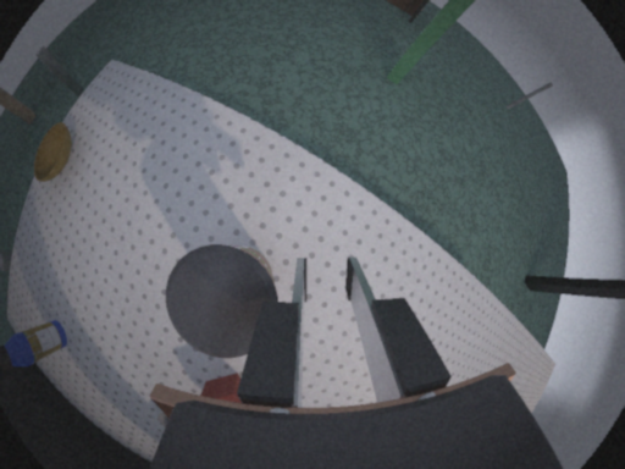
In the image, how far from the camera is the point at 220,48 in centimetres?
106.1

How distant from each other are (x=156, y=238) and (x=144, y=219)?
2.9 centimetres

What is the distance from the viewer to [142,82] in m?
0.203

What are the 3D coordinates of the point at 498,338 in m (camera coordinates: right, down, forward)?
(0.391, 0.219, 0.311)

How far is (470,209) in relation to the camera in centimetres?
138.3

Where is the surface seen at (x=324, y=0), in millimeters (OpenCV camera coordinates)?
(112, -2260, 1277)

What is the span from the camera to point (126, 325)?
0.188m

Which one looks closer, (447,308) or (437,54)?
(447,308)

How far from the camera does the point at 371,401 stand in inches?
9.67

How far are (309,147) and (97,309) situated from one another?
1154 mm

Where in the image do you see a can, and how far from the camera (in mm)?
(219,297), 105 mm

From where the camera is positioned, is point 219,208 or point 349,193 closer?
point 219,208

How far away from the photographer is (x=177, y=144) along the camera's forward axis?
0.215 metres

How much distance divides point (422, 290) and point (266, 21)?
6.652 ft

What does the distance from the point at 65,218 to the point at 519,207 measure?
290.7 centimetres

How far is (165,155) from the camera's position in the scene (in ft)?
0.692

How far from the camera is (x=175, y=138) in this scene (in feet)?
0.703

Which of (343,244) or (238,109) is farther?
(238,109)
